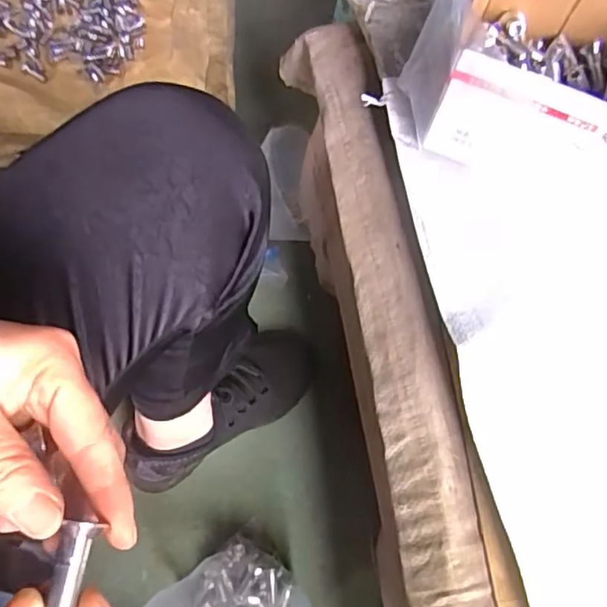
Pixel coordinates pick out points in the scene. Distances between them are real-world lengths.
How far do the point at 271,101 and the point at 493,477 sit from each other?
74.6 centimetres

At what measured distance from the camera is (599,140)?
355 millimetres

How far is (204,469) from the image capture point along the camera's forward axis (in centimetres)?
65.5

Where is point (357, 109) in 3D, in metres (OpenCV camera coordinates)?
(0.044, -0.158, 0.483)

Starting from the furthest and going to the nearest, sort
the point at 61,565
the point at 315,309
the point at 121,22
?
the point at 121,22 > the point at 315,309 > the point at 61,565

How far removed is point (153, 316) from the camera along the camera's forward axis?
1.134ft

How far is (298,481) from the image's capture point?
0.653 meters

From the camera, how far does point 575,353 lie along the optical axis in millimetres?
365

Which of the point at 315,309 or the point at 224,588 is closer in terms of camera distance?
the point at 224,588

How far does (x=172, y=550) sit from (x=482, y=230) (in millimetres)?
464

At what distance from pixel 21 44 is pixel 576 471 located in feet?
3.296

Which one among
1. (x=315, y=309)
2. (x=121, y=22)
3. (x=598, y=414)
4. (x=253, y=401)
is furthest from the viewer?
(x=121, y=22)

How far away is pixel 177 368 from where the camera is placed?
1.477 feet

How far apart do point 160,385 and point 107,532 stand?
267 mm

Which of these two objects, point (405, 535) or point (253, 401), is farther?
point (253, 401)

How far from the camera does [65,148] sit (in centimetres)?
32.2

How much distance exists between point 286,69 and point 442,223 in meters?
0.294

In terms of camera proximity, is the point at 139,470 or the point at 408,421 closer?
the point at 408,421

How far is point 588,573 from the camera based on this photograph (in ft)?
1.048

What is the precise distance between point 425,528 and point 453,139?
0.258 meters

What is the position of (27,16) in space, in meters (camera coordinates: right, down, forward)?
(-0.447, -0.463, 0.971)

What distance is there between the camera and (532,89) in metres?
0.348

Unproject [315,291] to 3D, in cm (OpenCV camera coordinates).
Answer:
(1.5, -1.5, 74.4)
